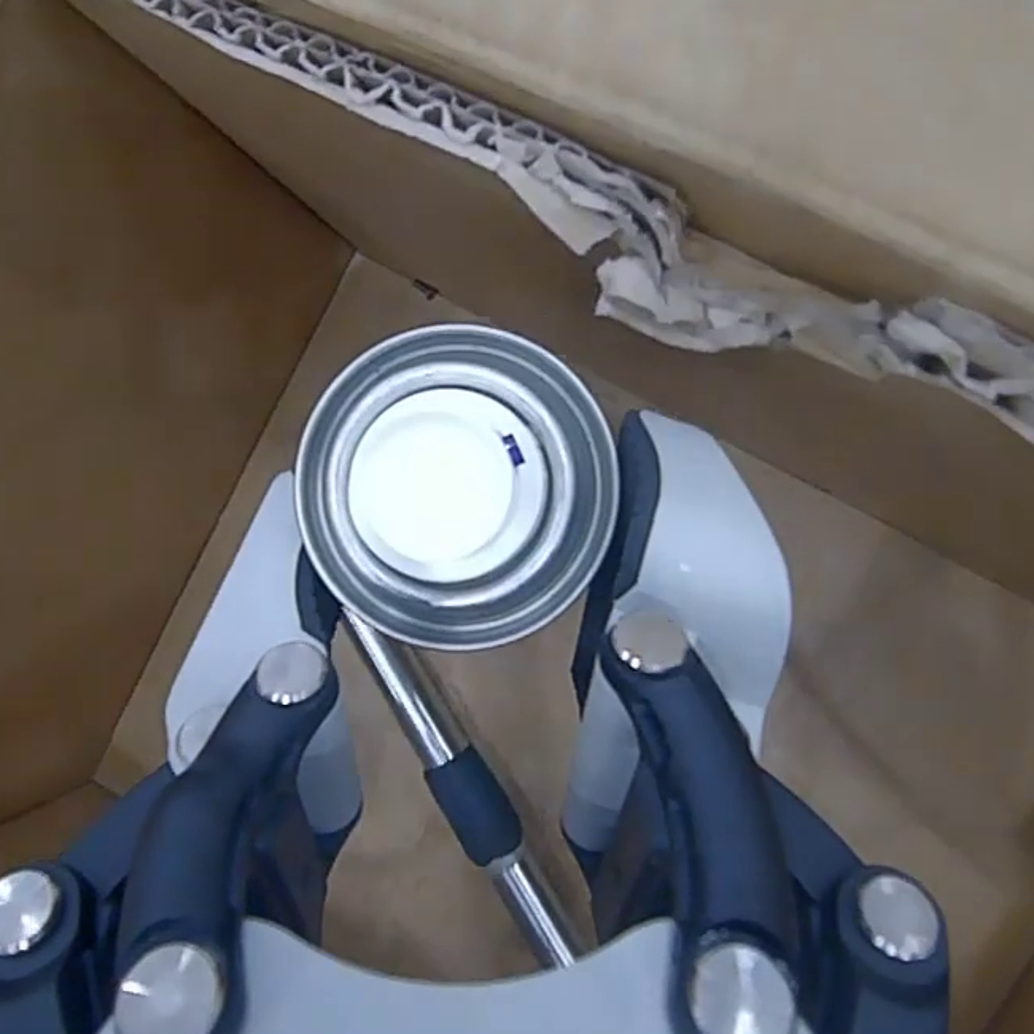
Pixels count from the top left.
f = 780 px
Query: In the real world, how wide is the can?
[A] 0.9 in
[B] 0.5 in
[C] 3.2 in
[D] 1.7 in
Result: [D]
Query: How far away does the box sit from the point where this was shot?
[A] 1.4 in
[B] 12.6 in
[C] 6.1 in
[D] 3.0 in
Result: [D]
Query: Any idea how far the shiny metal rod at <420, 703> is from the can at <455, 470>?
[A] 6.3 in
[B] 1.0 in
[C] 3.5 in
[D] 1.9 in
Result: [A]
